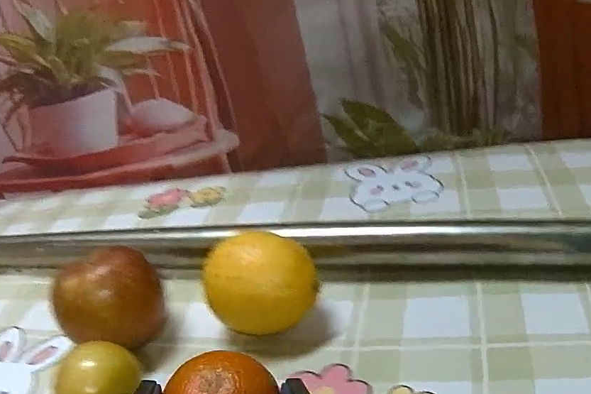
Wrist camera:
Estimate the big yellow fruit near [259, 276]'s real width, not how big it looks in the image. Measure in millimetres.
Roughly 59 millimetres.
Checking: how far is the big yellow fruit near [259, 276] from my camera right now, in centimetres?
Roughly 26.5 centimetres.
